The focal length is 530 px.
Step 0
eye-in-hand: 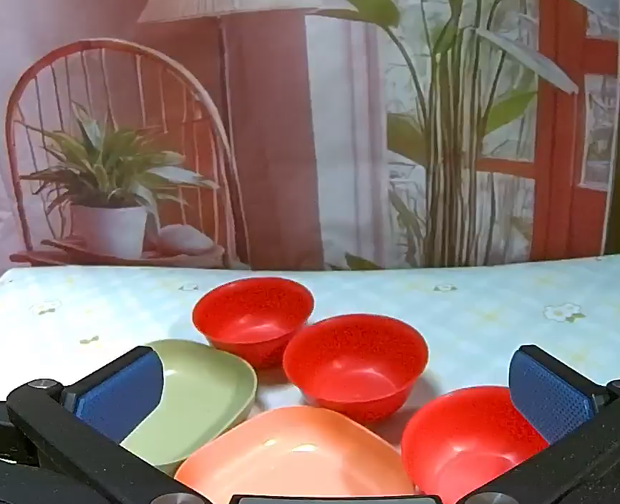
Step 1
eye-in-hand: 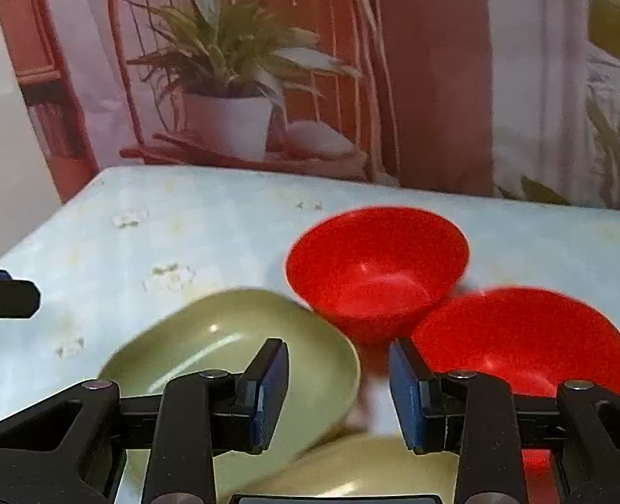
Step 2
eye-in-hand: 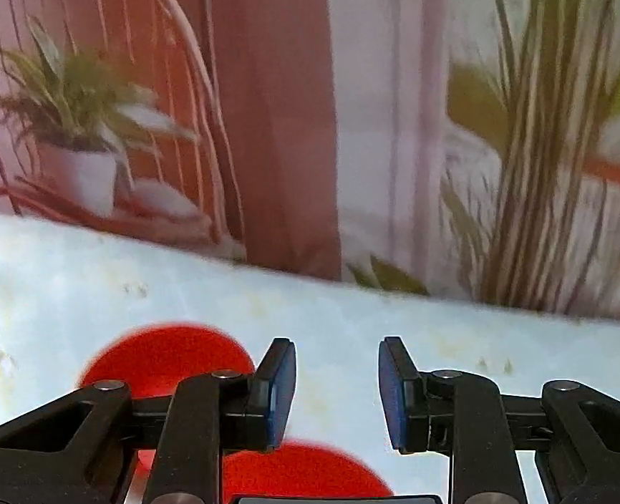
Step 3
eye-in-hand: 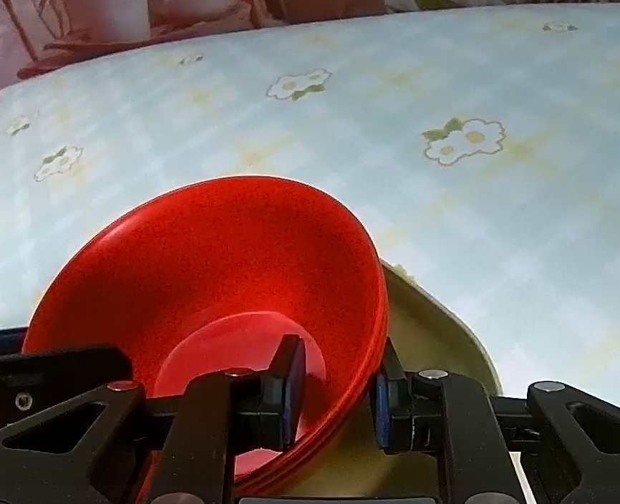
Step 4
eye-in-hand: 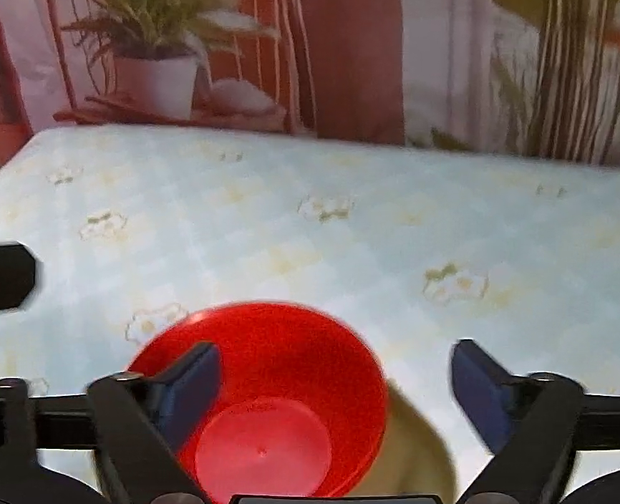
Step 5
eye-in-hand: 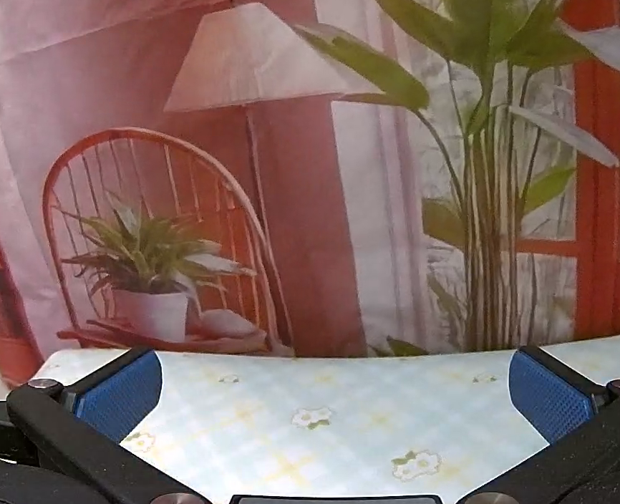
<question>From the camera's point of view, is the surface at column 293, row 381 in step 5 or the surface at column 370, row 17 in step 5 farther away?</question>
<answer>surface at column 293, row 381 in step 5</answer>
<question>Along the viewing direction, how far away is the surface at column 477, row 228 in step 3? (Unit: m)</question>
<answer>0.240</answer>
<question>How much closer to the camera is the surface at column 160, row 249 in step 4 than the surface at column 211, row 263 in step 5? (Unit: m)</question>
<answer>0.325</answer>
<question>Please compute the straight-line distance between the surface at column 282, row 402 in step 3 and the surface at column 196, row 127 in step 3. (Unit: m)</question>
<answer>0.299</answer>
